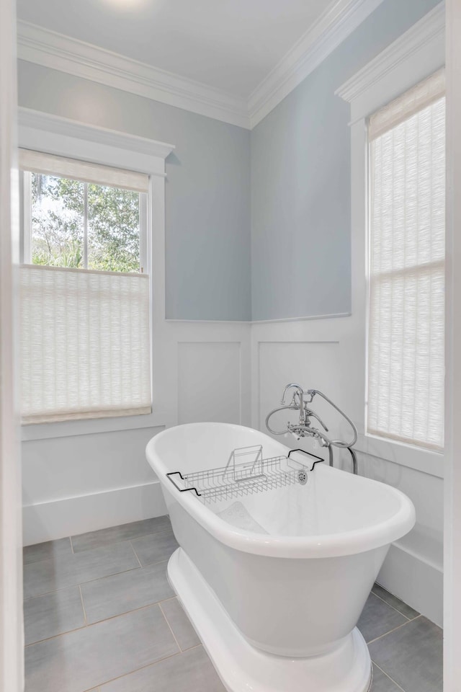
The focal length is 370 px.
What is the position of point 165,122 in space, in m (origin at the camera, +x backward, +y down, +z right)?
(-2.55, -1.54, -0.45)

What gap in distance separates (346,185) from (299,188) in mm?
431

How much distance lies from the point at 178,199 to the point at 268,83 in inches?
38.6

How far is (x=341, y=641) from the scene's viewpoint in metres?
1.26

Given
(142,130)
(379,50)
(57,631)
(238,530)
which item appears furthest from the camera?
(142,130)

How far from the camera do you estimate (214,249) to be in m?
2.72

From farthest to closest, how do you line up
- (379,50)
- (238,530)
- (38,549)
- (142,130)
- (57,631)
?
1. (142,130)
2. (38,549)
3. (379,50)
4. (57,631)
5. (238,530)

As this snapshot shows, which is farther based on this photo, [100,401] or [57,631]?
[100,401]

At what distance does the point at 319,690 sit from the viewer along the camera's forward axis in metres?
1.17

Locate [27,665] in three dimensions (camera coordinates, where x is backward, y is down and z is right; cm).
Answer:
(-134, 115, -73)

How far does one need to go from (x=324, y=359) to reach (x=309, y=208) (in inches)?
36.1

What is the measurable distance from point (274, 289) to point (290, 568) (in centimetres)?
186

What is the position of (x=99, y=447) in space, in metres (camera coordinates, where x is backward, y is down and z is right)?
(-2.37, 0.65, -0.84)

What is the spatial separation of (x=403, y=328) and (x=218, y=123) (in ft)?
6.80

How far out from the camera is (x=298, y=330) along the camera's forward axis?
7.65 ft

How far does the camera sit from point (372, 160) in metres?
1.83

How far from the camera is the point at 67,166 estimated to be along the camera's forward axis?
88.8 inches

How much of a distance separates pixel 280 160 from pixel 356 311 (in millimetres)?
1285

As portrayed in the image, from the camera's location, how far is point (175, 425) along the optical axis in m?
2.59

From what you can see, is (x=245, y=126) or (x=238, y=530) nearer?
(x=238, y=530)

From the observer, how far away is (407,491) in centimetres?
165

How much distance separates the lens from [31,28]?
6.84 ft
